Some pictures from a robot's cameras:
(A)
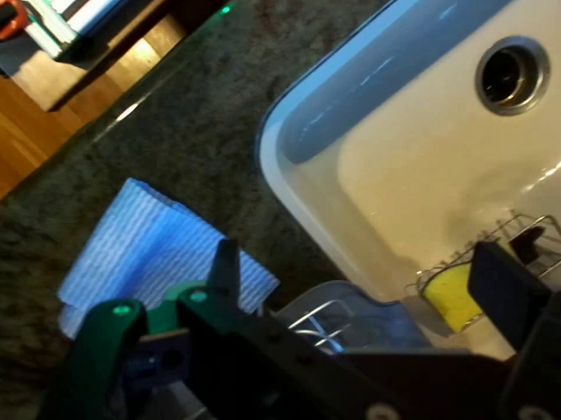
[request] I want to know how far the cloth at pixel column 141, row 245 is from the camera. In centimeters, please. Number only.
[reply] 38.9
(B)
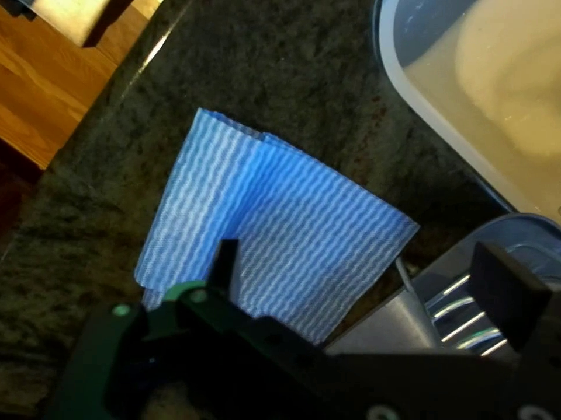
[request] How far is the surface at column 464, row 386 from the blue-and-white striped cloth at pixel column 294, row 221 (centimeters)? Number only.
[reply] 23.1
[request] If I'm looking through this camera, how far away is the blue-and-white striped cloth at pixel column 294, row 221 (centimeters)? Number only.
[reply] 31.5
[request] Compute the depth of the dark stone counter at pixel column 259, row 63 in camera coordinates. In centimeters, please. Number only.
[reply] 28.0
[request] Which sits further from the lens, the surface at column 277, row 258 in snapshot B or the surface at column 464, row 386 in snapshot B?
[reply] surface at column 277, row 258 in snapshot B
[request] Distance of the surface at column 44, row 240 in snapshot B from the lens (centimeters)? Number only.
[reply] 33.6
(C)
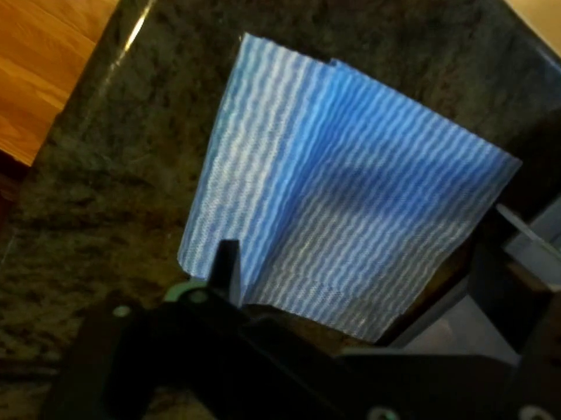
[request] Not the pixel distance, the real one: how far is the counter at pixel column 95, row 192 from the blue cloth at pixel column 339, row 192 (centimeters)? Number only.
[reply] 14.7
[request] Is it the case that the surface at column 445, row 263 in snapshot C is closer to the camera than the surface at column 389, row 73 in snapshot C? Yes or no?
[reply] No
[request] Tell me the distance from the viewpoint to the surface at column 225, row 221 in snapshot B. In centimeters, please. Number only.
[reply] 29.0
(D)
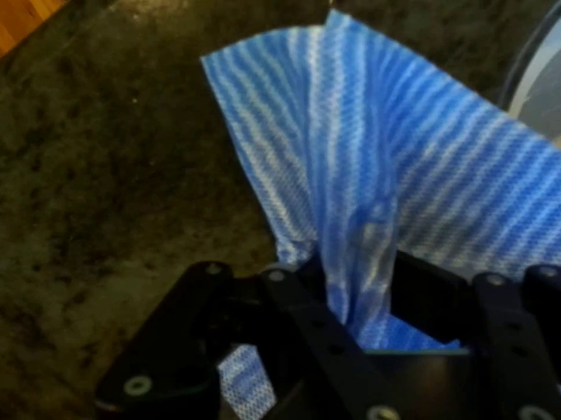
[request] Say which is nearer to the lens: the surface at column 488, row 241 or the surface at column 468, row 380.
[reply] surface at column 468, row 380
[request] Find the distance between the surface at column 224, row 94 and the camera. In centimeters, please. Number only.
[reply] 15.0
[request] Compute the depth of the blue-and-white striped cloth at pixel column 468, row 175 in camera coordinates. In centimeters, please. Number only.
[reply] 13.9
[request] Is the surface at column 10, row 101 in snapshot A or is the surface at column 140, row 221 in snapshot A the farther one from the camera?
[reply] surface at column 10, row 101 in snapshot A
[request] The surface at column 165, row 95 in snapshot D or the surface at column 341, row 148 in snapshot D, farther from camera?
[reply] surface at column 165, row 95 in snapshot D
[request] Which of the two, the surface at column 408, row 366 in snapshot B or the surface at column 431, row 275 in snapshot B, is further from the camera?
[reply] surface at column 431, row 275 in snapshot B
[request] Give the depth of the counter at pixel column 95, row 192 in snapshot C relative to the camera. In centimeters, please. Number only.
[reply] 25.7
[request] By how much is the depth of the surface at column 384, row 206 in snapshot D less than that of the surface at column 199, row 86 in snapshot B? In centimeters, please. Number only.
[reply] 15.0
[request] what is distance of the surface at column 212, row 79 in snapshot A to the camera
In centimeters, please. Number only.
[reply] 38.9
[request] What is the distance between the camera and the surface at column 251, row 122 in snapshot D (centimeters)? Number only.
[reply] 14.9
